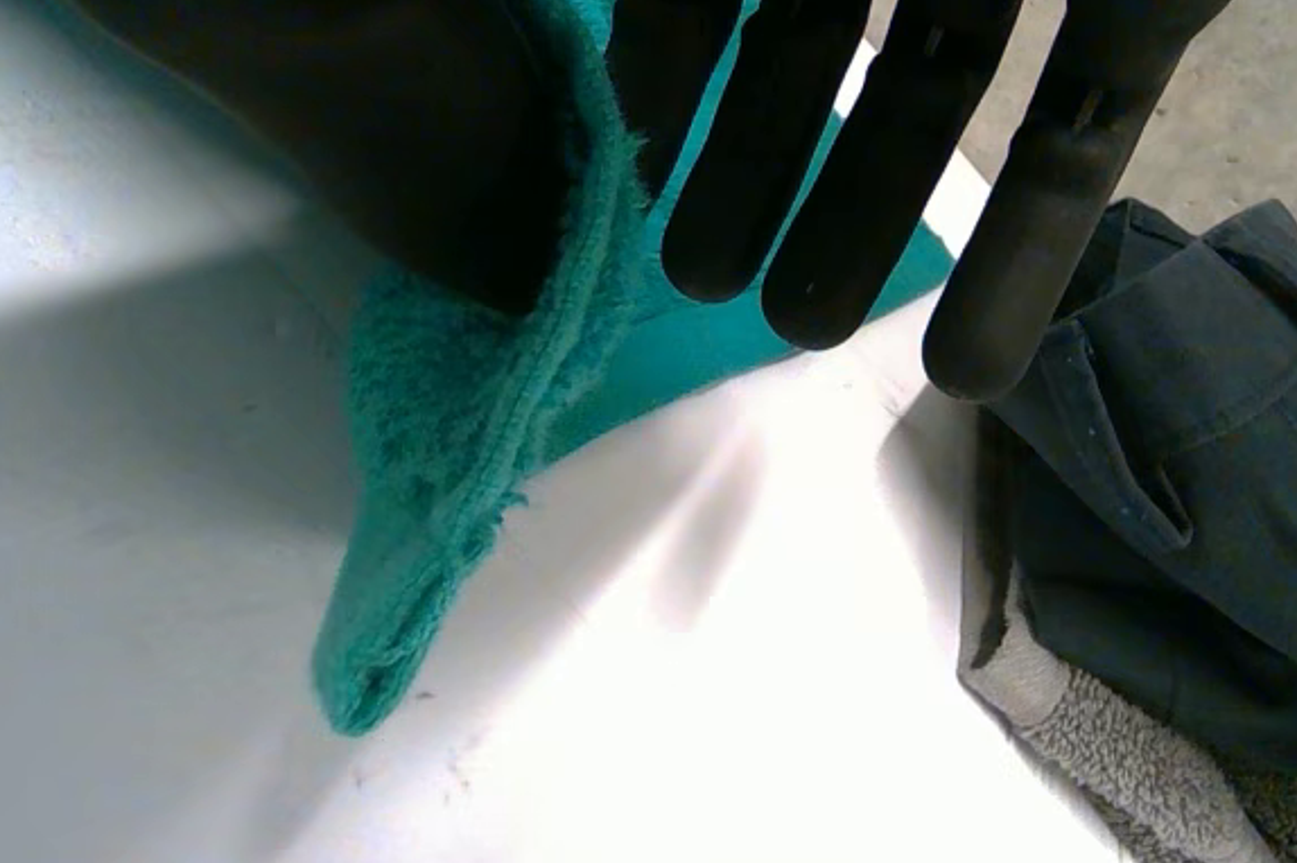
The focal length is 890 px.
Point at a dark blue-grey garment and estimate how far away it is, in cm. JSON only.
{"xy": [1223, 536], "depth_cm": 18.7}
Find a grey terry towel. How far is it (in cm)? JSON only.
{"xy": [1239, 843], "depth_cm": 22.0}
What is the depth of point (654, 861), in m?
0.138
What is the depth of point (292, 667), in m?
0.117
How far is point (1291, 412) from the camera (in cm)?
19.0
